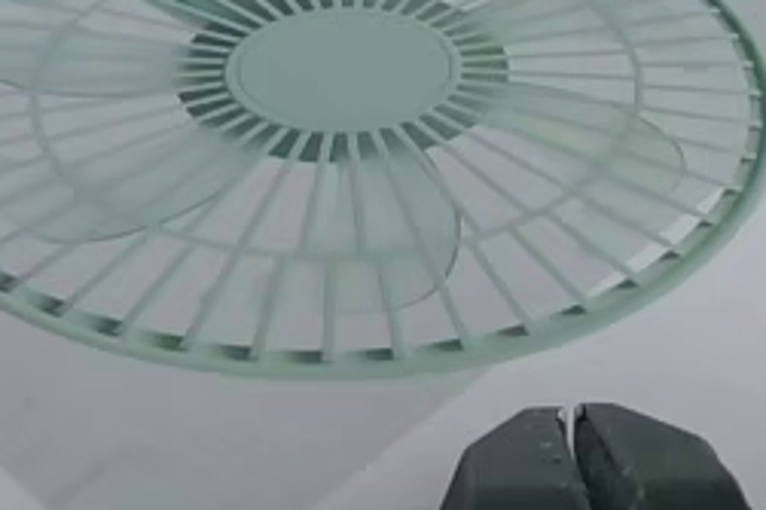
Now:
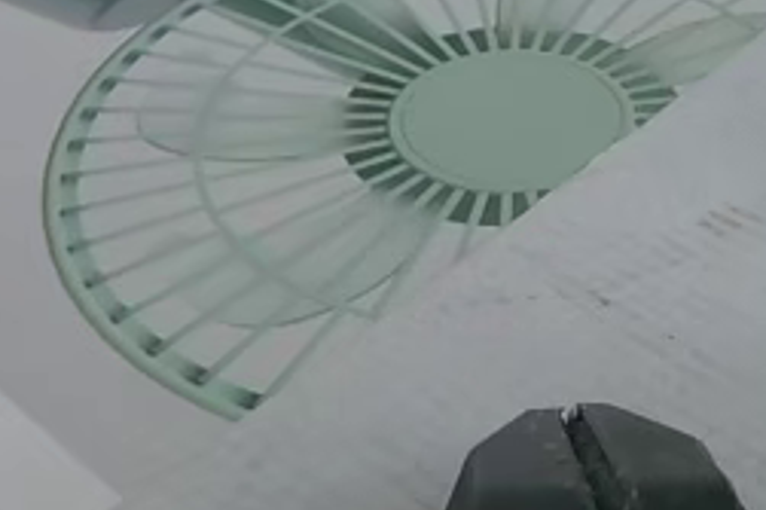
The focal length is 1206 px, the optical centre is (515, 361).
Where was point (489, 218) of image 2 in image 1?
[309, 154]
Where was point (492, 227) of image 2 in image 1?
[311, 163]
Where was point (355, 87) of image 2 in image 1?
[198, 34]
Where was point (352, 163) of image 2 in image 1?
[185, 101]
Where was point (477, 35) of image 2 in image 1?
out of view
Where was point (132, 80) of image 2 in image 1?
out of view
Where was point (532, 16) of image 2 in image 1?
out of view
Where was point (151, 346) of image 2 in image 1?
out of view
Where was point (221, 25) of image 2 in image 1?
out of view
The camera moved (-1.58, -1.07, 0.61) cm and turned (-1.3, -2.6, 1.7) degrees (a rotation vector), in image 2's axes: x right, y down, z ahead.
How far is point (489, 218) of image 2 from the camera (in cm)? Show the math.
In image 1: (309, 154)
Lens distortion: small
Without the rotation = (309, 154) rotated by (1.3, 2.6, -1.7) degrees = (358, 133)
Shift in x = 358 - 489 = -131 px
Pixels from centre = 358 - 515 = -157 px
Depth = (focal length * move right - pixels from centre * move ahead) / shift = (1206 * (-1.58) - (-157) * 0.61) / (-131) = (-1905.48 - (-95.77)) / (-131) = -1809.71 / (-131) = 13.8 cm
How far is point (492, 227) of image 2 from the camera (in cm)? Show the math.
In image 1: (311, 163)
Lens distortion: small
Without the rotation = (311, 163) rotated by (1.3, 2.6, -1.7) degrees = (360, 142)
Shift in x = 360 - 492 = -132 px
Pixels from centre = 360 - 515 = -155 px
Depth = (focal length * move right - pixels from centre * move ahead) / shift = (1206 * (-1.58) - (-155) * 0.61) / (-132) = (-1905.48 - (-94.55)) / (-132) = -1810.93 / (-132) = 13.7 cm
